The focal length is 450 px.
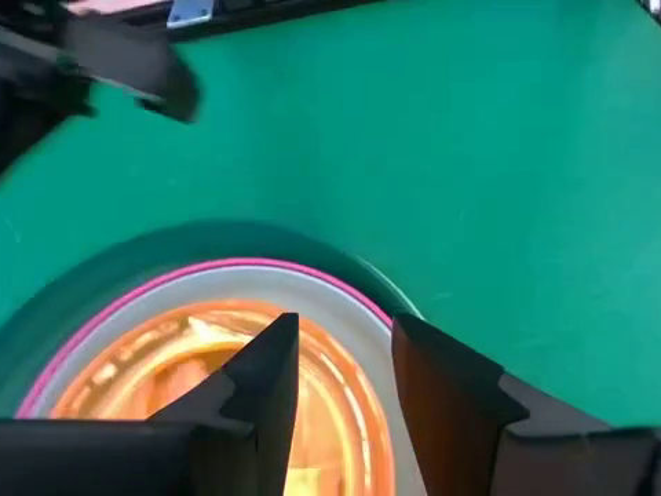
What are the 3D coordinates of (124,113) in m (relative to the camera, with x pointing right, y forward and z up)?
(-0.195, 0.410, 0.127)

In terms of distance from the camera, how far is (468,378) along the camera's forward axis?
73 mm

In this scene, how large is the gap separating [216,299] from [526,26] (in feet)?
1.160

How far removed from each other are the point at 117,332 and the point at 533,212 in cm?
24.6

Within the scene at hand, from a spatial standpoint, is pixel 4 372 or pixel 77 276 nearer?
pixel 4 372

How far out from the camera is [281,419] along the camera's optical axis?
0.076 m

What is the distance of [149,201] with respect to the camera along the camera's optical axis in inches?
13.15

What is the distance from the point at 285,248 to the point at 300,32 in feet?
0.969

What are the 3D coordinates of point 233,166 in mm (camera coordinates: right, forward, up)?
(-76, 343, 64)

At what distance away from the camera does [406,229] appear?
0.935 ft

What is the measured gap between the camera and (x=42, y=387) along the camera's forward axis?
7.80 inches

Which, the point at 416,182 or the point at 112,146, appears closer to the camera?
the point at 416,182

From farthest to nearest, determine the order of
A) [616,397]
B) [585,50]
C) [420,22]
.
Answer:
[420,22] → [585,50] → [616,397]

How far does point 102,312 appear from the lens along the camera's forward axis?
8.76 inches

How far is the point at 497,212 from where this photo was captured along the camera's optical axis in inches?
11.12

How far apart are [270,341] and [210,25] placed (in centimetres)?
47.0

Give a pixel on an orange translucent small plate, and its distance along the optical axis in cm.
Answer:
(168, 372), 20.8 cm

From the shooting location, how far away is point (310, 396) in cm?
20.3
